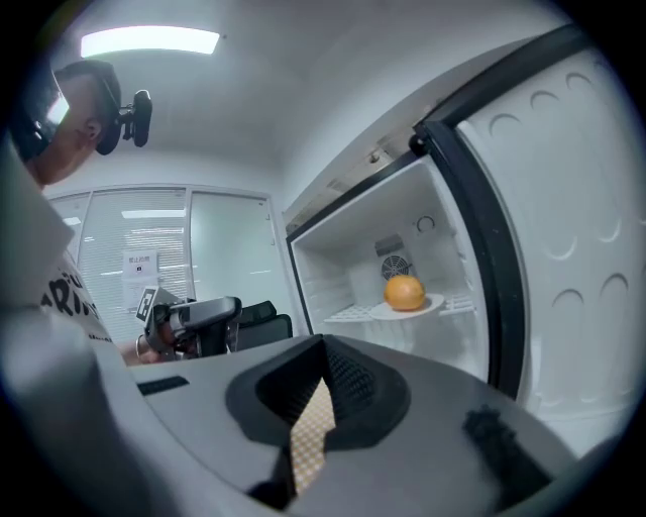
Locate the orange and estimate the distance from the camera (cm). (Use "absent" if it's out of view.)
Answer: (405, 292), 25.3 centimeters
